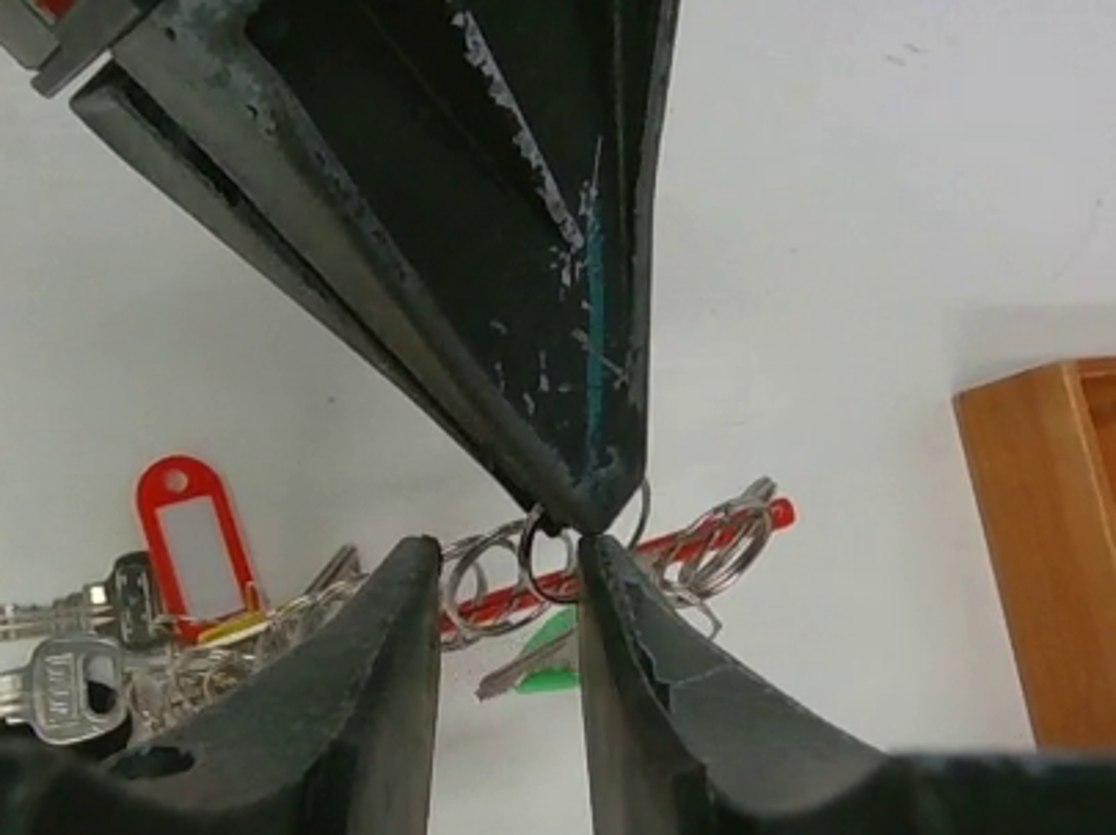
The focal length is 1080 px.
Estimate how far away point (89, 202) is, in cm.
27.3
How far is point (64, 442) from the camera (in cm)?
25.8
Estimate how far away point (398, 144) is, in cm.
10.9
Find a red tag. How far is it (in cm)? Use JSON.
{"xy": [202, 566], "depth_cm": 26.4}
